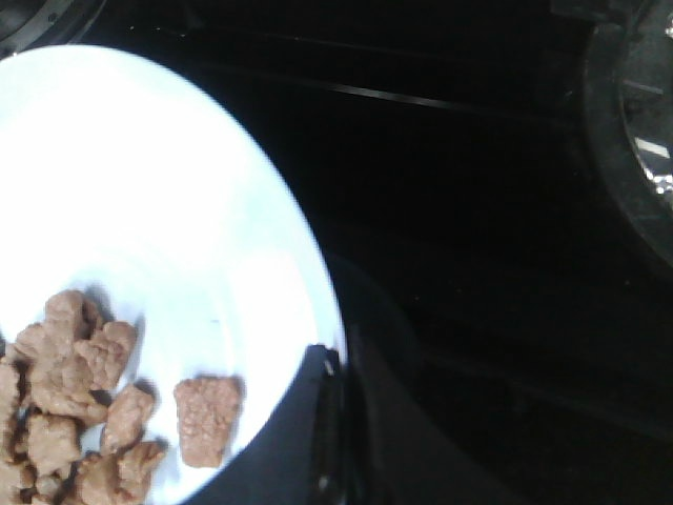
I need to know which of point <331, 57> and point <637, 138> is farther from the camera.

Point <331, 57> is further away.

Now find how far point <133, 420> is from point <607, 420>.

~6.0 in

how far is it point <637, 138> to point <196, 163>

About 6.2 in apart.

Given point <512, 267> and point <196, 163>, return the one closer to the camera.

Closer: point <196, 163>

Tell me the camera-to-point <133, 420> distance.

Point <133, 420> sits about 6.0 in away.

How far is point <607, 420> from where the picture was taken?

Point <607, 420> sits about 6.9 in away.

